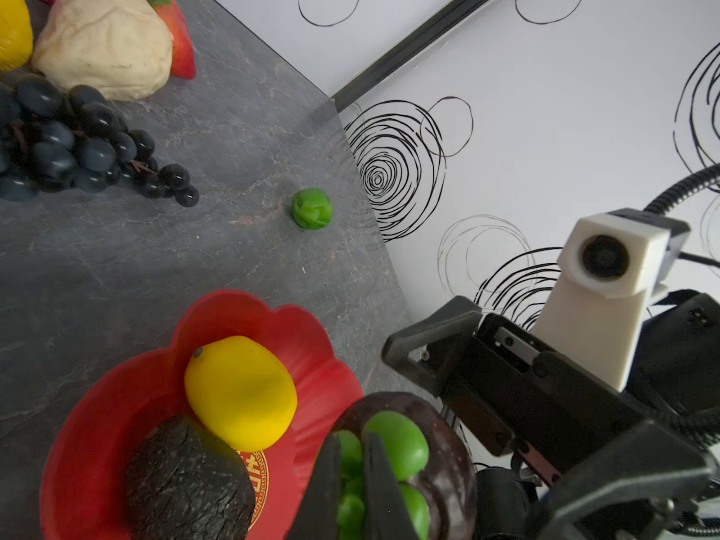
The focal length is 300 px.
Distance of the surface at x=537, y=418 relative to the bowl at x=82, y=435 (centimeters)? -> 22.6 cm.
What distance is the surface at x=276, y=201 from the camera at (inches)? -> 15.4 in.
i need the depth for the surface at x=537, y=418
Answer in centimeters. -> 17.2 cm.
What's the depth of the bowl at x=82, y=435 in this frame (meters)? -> 0.127 m.
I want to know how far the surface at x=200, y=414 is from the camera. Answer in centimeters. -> 18.1 cm.
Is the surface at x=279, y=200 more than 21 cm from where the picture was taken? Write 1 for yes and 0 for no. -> 1
